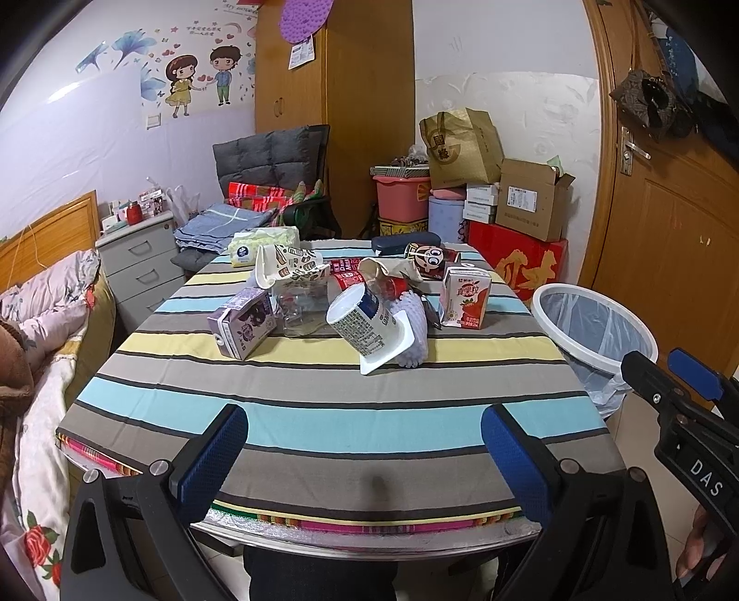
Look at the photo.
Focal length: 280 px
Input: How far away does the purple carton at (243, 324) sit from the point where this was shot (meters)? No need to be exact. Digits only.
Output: 0.27
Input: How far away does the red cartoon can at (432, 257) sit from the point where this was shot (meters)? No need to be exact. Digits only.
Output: 0.42
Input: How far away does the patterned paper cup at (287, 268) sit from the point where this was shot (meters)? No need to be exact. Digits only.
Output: 0.33
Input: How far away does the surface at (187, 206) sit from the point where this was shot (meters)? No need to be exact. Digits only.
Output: 1.16
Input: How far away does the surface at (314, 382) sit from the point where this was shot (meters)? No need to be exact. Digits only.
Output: 0.25
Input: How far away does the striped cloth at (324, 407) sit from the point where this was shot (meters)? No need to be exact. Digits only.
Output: 0.23
